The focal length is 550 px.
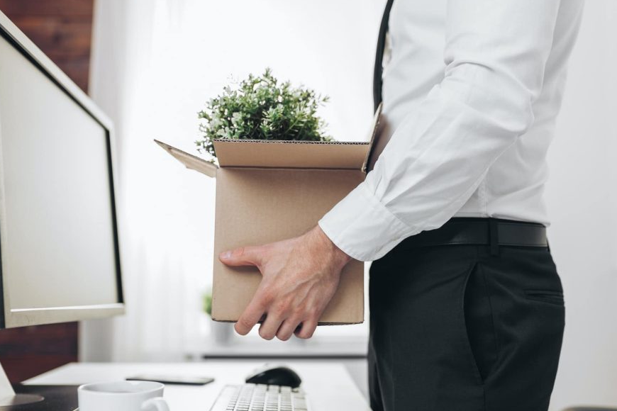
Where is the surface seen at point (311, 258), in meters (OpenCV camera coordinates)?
(0.00, 0.07, 0.69)

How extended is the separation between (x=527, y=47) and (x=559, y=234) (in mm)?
1387

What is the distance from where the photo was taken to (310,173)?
735 millimetres

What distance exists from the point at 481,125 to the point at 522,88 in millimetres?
64

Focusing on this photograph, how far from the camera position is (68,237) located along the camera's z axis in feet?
3.04

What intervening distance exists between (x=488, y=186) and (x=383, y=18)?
1.19ft

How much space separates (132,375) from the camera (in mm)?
1157

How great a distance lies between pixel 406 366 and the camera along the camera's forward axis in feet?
2.42

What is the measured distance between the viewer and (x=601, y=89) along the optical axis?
1873 mm

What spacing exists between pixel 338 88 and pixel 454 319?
1.32m

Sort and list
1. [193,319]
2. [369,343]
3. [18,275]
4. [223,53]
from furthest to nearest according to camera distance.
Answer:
[193,319] → [223,53] → [369,343] → [18,275]

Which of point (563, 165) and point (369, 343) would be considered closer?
point (369, 343)

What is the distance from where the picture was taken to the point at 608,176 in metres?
1.85

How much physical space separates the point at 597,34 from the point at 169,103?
4.83ft

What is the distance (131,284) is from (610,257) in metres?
1.59

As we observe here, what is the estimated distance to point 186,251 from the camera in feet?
6.03

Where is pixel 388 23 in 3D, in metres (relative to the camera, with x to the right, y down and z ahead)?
(0.13, -0.30, 0.93)

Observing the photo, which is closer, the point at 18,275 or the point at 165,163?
the point at 18,275

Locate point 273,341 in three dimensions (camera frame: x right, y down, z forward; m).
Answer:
(-0.12, 0.47, 1.87)

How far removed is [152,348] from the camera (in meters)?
1.80

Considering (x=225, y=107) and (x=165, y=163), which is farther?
(x=165, y=163)

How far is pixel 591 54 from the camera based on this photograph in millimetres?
1888

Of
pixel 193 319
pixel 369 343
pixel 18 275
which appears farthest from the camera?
pixel 193 319
